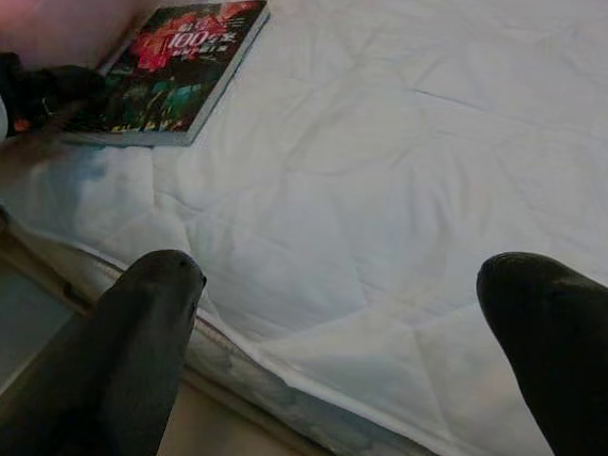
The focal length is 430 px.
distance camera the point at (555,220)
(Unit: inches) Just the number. 10.0
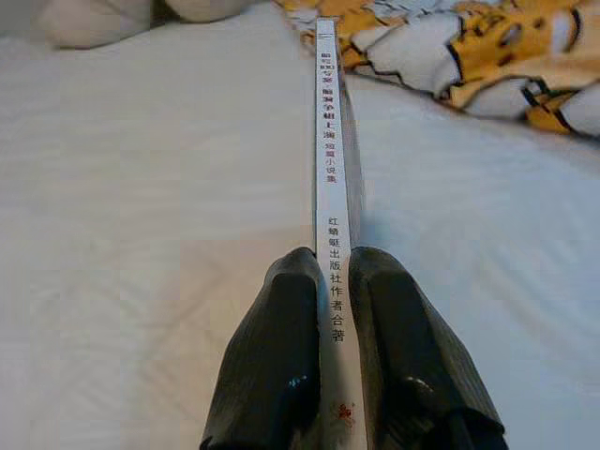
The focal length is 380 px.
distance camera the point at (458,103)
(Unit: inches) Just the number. 16.6
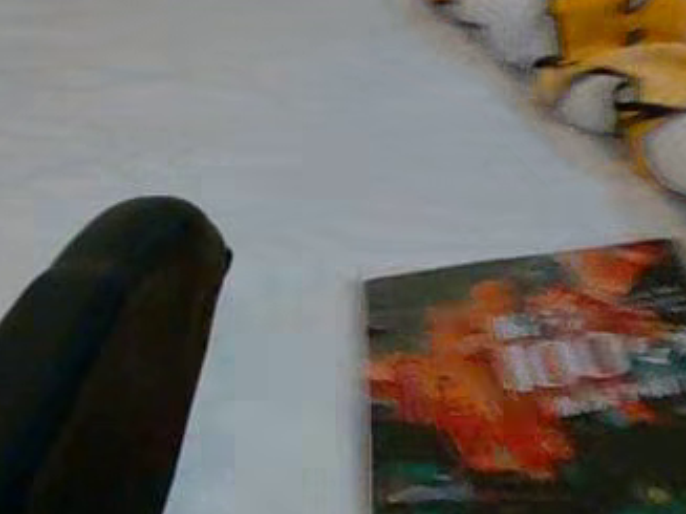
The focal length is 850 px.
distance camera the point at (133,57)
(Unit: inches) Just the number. 24.8
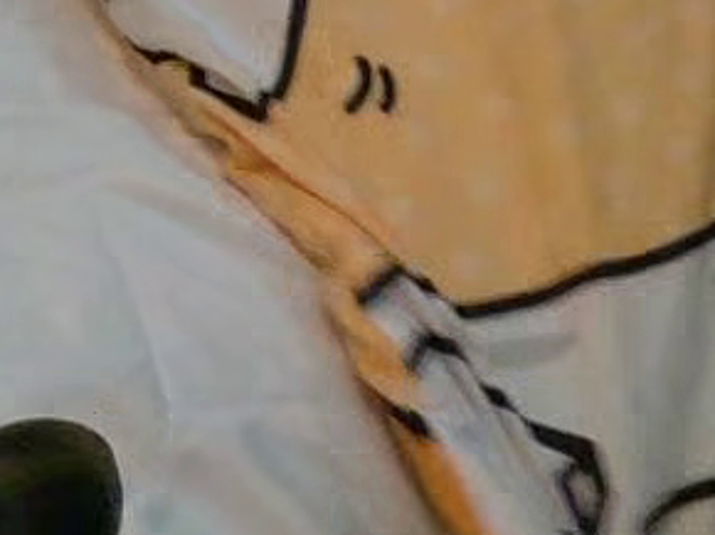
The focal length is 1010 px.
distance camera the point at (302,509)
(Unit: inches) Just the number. 10.6
